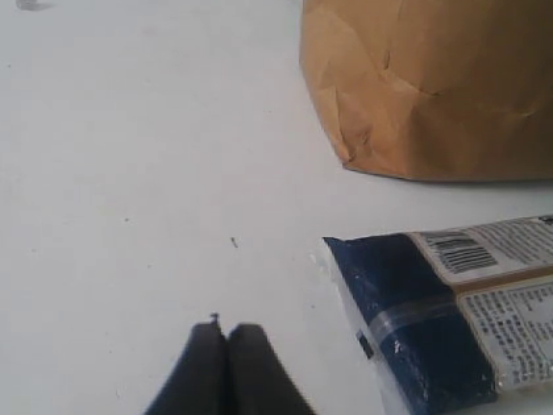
The distance from the camera to the spot at (220,409) is 88 mm.
Between the spot at (136,319) and the spot at (220,409), the distance is 201 mm.
Seen from the camera, the spot at (136,319) lies at a depth of 280 mm.
